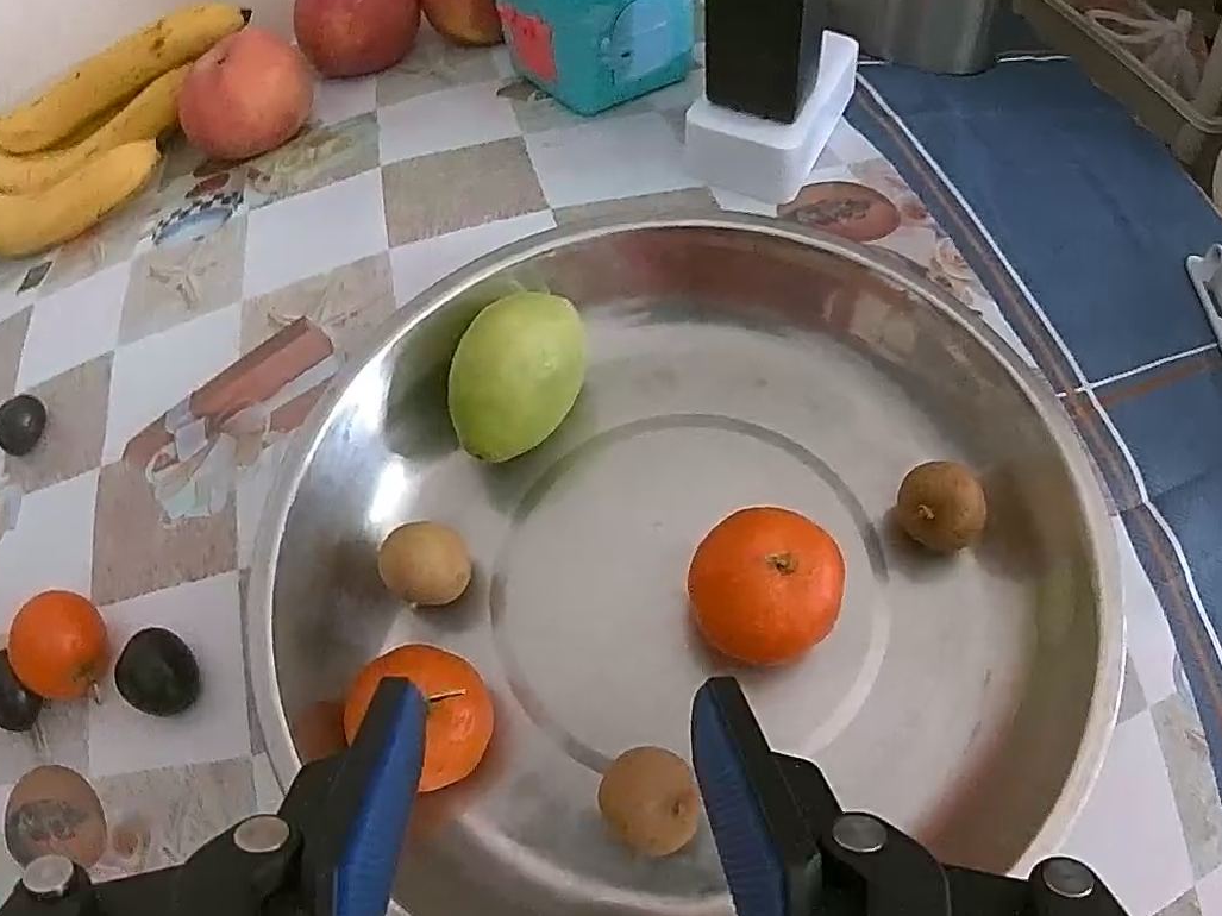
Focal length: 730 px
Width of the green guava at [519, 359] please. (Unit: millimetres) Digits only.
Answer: 39
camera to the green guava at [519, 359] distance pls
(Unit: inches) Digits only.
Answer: 7.9
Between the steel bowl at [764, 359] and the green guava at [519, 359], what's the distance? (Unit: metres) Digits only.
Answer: 0.083
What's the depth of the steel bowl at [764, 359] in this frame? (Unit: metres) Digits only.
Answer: 0.228
